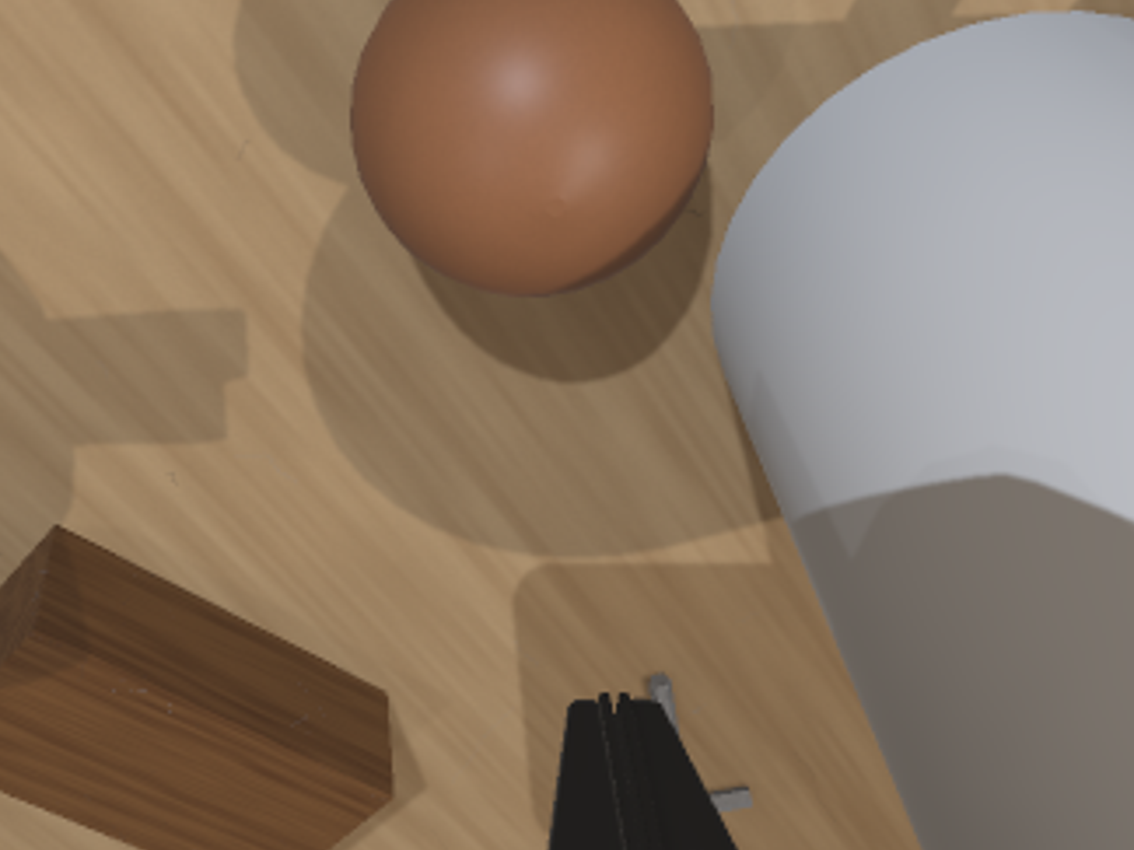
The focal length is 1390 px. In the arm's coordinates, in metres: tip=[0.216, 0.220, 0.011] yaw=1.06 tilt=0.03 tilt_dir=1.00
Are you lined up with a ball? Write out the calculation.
Ball: at (533, 113)
Going straight down, the gripper lands at: (511, 300)
Offset right in the image ≈ -0.007 m
Offset up in the image ≈ 0.047 m
Image right, in the arm's axes = (cos(yaw), sin(yaw)) = (cos(1.06), sin(1.06)) = (0.489, 0.872)
Image up, in the arm's axes = (-sin(yaw), cos(yaw)) = (-0.872, 0.489)
Move = offset right * image right + offset up * image up = -0.007 * (0.489, 0.872) + 0.047 * (-0.872, 0.489) = (-0.044, 0.017) m
New position = tip + move = (0.216, 0.220) + (-0.044, 0.017) = (0.172, 0.237) m
Distance to move = sqrt((-0.044)^2 + 0.017^2) = 0.047 m
Lined up (within 0.02 m)? 0.047 >= 0.02, so no
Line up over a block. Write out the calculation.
Block: at (159, 718)
Going straight down, the gripper lands at: (511, 300)
Offset right in the image ≈ -0.052 m
Offset up in the image ≈ -0.060 m
Image right, in the arm's axes = (cos(yaw), sin(yaw)) = (cos(1.06), sin(1.06)) = (0.489, 0.872)
Image up, in the arm's axes = (-sin(yaw), cos(yaw)) = (-0.872, 0.489)
Move = offset right * image right + offset up * image up = -0.052 * (0.489, 0.872) + (-0.060) * (-0.872, 0.489) = (0.027, -0.075) m
New position = tip + move = (0.216, 0.220) + (0.027, -0.075) = (0.243, 0.145) m
Distance to move = sqrt(0.027^2 + (-0.075)^2) = 0.080 m
Lined up before moving (within 0.02 m)? 0.080 >= 0.02, so no
